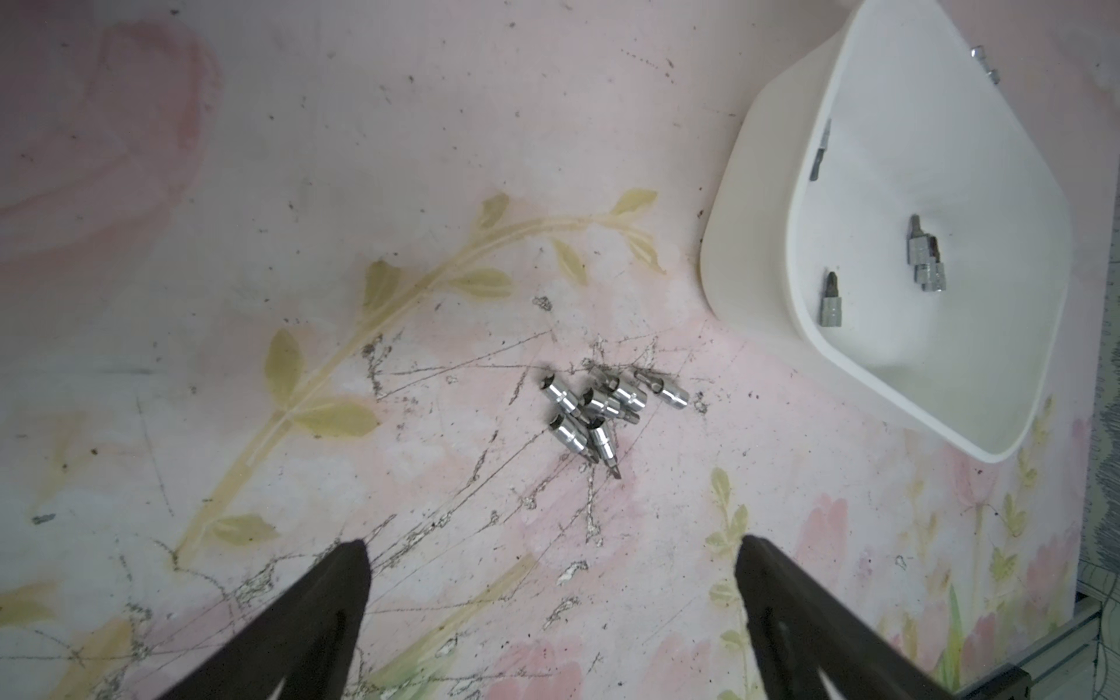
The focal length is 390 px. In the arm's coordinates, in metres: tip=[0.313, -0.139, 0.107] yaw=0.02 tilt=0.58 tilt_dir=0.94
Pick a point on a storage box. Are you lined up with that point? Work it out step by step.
Storage box: pixel (745, 254)
Where the gripper would land: (480, 456)
Error right in the image ~ 0.113 m
Error up in the image ~ 0.086 m
Image right, in the arm's axes = (cos(yaw), sin(yaw)) = (cos(0.02), sin(0.02)) = (1.000, 0.020)
Image up, in the arm's axes = (-sin(yaw), cos(yaw)) = (-0.020, 1.000)
Move = error right * image right + error up * image up = 0.113 * (1.000, 0.020) + 0.086 * (-0.020, 1.000) = (0.111, 0.088) m
Goal = tip + move = (0.313, -0.139) + (0.111, 0.088) = (0.424, -0.051) m
Length of the move = sqrt(0.111**2 + 0.088**2) = 0.142 m
Lined up (within 0.02 m)? 0.142 >= 0.02, so no
